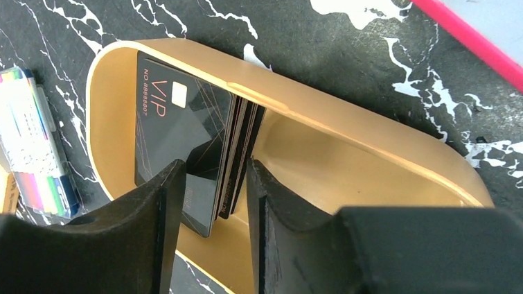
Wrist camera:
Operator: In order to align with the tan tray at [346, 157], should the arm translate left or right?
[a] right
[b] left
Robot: a
